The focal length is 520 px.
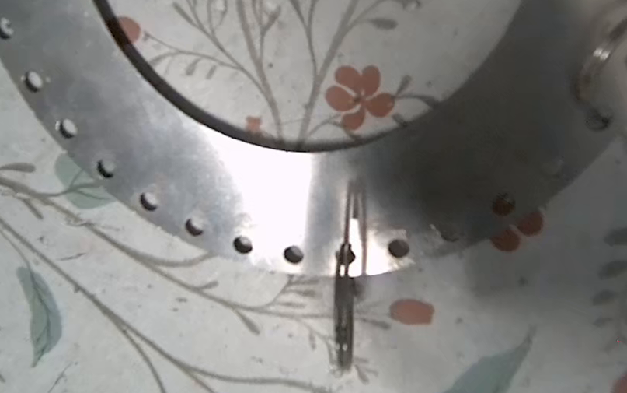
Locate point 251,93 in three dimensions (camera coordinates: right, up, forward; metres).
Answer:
(-0.013, 0.020, 0.106)

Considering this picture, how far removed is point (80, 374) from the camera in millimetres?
144

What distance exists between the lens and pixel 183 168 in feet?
0.373

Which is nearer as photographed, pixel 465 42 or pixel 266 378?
pixel 465 42

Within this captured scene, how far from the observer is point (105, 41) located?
10.6 cm

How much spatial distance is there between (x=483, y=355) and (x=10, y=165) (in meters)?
0.114

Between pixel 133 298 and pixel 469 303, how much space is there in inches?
3.09

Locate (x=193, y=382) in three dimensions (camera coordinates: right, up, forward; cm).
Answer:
(-2.9, -4.2, 13.8)

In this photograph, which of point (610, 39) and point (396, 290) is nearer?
point (610, 39)

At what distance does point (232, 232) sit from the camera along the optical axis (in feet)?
0.385

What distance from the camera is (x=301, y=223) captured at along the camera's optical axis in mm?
114

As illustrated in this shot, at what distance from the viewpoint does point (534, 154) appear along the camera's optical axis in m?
0.100

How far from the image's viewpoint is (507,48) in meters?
0.093

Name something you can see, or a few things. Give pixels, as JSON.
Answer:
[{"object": "small split ring", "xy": [346, 275]}]

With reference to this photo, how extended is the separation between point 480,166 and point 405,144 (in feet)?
0.051

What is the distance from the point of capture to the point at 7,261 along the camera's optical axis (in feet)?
0.441

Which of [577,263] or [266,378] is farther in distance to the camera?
[266,378]
